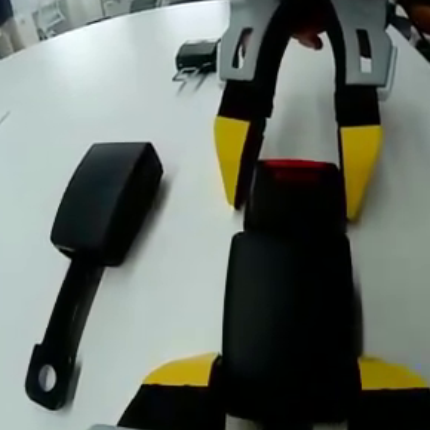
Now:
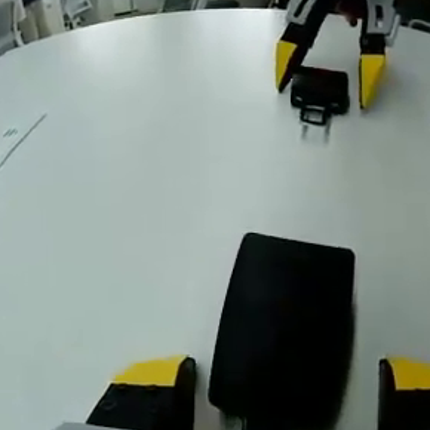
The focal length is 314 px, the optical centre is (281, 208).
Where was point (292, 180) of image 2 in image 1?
[164, 115]
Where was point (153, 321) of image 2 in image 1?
[53, 210]
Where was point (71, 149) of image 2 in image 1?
[26, 125]
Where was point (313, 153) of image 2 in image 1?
[187, 96]
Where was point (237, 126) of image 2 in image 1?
[139, 89]
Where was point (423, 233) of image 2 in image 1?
hidden
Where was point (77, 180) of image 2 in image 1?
[27, 142]
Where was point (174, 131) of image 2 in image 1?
[95, 100]
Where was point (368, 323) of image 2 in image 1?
[187, 196]
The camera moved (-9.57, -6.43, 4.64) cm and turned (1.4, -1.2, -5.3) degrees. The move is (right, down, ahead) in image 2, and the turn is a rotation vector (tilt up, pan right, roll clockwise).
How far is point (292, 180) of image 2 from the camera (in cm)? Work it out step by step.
Same point in image 1: (164, 115)
Lens distortion: too large to triangulate
Estimated depth ≈ 20.7 cm
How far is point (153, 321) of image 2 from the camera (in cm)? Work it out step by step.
Same point in image 1: (53, 210)
Lens distortion: too large to triangulate
Estimated depth ≈ 13.8 cm
